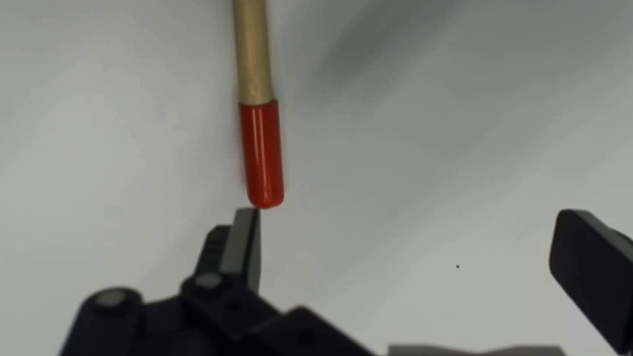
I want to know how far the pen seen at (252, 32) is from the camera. 8.5in
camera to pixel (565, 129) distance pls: 10.2in
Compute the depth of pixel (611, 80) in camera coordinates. 9.9in
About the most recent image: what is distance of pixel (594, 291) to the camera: 5.6in
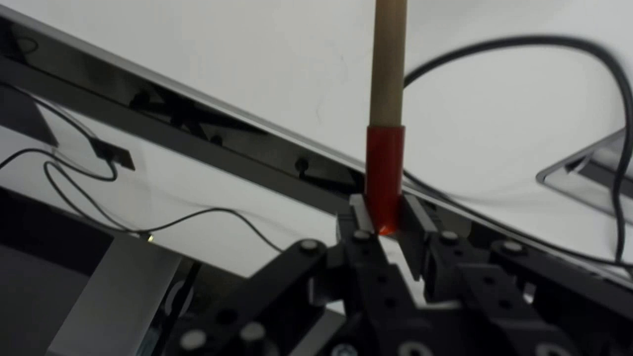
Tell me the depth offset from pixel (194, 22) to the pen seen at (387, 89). -7.9in
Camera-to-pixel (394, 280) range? 3.8in
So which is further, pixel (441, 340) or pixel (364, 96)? Pixel (364, 96)
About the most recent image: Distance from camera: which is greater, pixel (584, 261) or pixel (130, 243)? Pixel (130, 243)
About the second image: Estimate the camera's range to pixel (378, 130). 6.5in
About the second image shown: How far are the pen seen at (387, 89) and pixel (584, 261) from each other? 21.6in
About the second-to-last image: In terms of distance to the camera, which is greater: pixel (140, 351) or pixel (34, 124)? Pixel (34, 124)
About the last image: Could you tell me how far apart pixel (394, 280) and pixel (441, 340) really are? 0.9in
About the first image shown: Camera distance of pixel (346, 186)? 10.1in
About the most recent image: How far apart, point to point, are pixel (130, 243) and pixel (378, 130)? 47.8in
